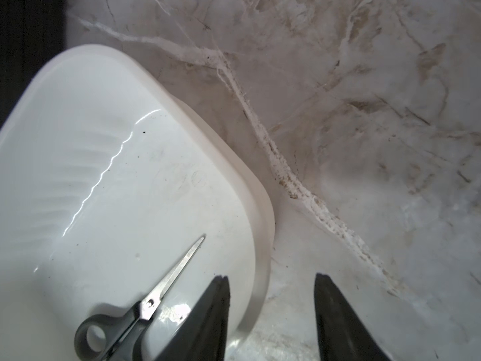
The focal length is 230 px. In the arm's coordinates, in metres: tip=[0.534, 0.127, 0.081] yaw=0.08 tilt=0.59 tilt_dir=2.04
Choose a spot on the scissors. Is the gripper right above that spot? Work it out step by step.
Scissors: pixel (124, 329)
Spot straight below the gripper: (296, 245)
Offset right in the picture ~ -0.133 m
Offset up in the picture ~ -0.068 m
Picture right, in the arm's axes = (cos(yaw), sin(yaw)) = (cos(0.08), sin(0.08)) = (0.997, 0.080)
Picture up, in the arm's axes = (-sin(yaw), cos(yaw)) = (-0.080, 0.997)
Move = offset right * picture right + offset up * picture up = -0.133 * (0.997, 0.080) + (-0.068) * (-0.080, 0.997) = (-0.127, -0.078) m
New position = tip + move = (0.534, 0.127) + (-0.127, -0.078) = (0.407, 0.049) m
Length of the move = sqrt((-0.127)**2 + (-0.078)**2) = 0.149 m
Lined up (within 0.02 m)? 0.149 >= 0.02, so no
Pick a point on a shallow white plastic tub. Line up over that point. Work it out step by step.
Shallow white plastic tub: pixel (106, 176)
Spot straight below the gripper: (296, 245)
Offset right in the picture ~ -0.154 m
Offset up in the picture ~ 0.043 m
Picture right, in the arm's axes = (cos(yaw), sin(yaw)) = (cos(0.08), sin(0.08)) = (0.997, 0.080)
Picture up, in the arm's axes = (-sin(yaw), cos(yaw)) = (-0.080, 0.997)
Move = offset right * picture right + offset up * picture up = -0.154 * (0.997, 0.080) + 0.043 * (-0.080, 0.997) = (-0.157, 0.031) m
New position = tip + move = (0.534, 0.127) + (-0.157, 0.031) = (0.377, 0.158) m
Length of the move = sqrt((-0.157)**2 + 0.031**2) = 0.160 m
Lined up already (within 0.02 m)? 0.160 >= 0.02, so no
